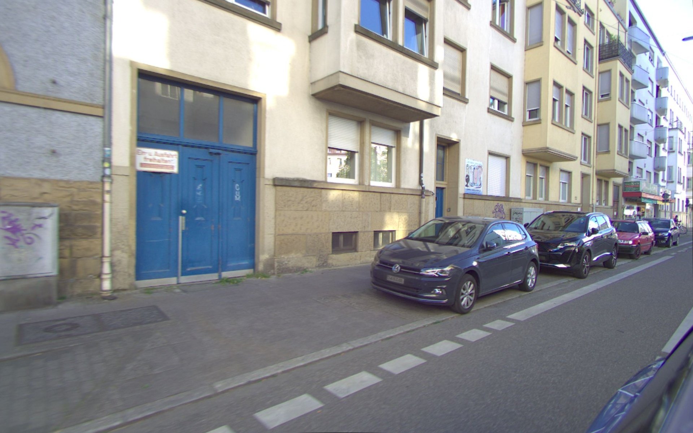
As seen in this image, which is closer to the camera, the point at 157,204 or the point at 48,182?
the point at 48,182

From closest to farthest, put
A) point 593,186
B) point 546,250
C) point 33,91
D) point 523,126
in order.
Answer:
1. point 33,91
2. point 546,250
3. point 523,126
4. point 593,186

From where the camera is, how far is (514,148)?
49.1 feet

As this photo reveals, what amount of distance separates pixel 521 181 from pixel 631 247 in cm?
447

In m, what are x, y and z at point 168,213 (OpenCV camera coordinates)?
(-3.19, 0.02, 6.58)

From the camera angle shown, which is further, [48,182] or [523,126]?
[523,126]

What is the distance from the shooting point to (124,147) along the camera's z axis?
5.94 metres

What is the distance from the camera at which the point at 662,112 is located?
35.6 meters

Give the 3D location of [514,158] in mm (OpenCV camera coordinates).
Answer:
(7215, -2166, 15007)

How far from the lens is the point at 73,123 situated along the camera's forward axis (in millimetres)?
5468

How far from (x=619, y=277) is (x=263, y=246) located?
8.60 metres

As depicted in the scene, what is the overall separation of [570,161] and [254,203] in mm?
18499

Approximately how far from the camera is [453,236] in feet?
24.9

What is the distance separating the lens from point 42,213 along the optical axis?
4920mm

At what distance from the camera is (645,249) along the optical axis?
51.4 feet

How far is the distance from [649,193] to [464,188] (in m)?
23.4

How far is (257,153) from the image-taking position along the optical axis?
7.60 metres

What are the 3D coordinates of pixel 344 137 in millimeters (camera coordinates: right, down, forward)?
(63, -1838, 9168)

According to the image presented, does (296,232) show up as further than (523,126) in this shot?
No

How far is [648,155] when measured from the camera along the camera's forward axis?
28.6 metres

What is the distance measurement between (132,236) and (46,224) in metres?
1.23

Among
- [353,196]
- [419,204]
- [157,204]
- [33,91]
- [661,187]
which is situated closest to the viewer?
[33,91]

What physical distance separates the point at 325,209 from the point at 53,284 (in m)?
5.17
